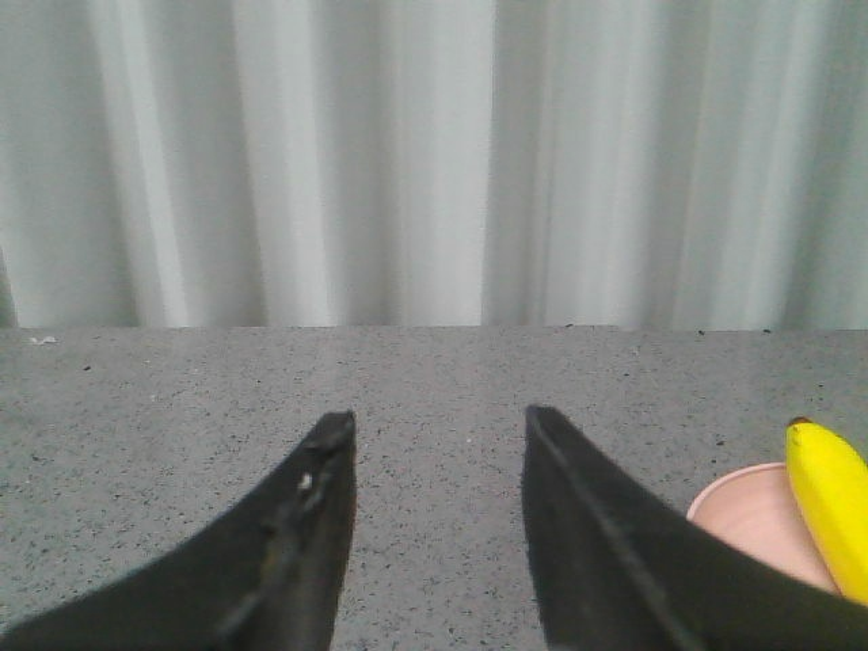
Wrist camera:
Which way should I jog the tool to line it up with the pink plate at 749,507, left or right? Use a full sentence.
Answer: For alignment with the pink plate at 749,507, the direction of travel is right.
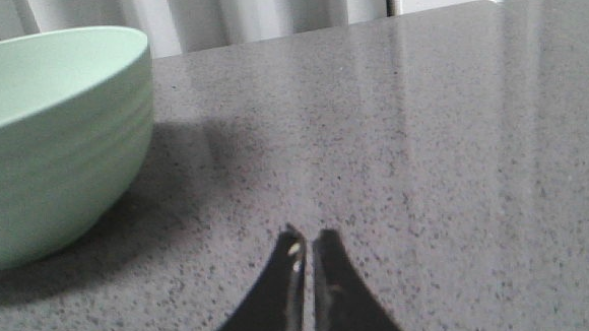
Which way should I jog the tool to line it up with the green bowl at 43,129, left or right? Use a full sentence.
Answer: For alignment with the green bowl at 43,129, the direction of travel is left.
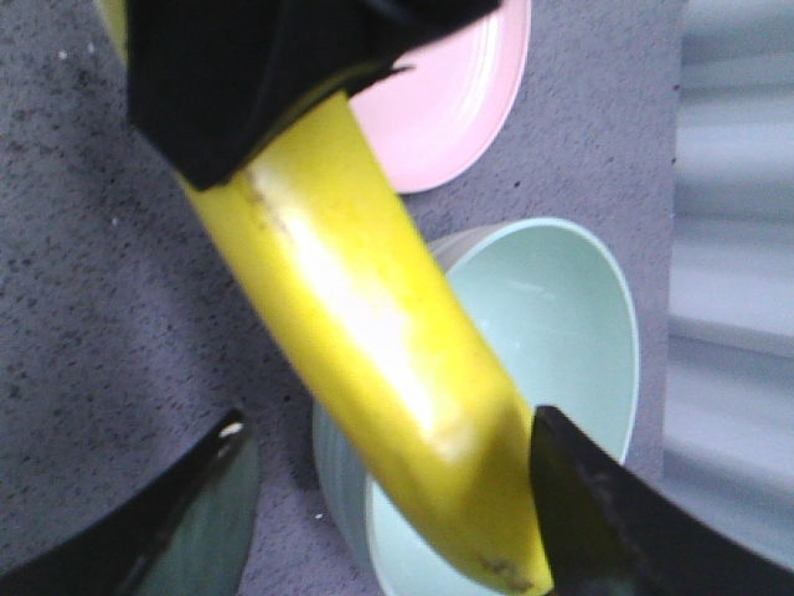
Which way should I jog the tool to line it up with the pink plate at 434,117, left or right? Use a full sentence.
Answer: For alignment with the pink plate at 434,117, the direction of travel is right.
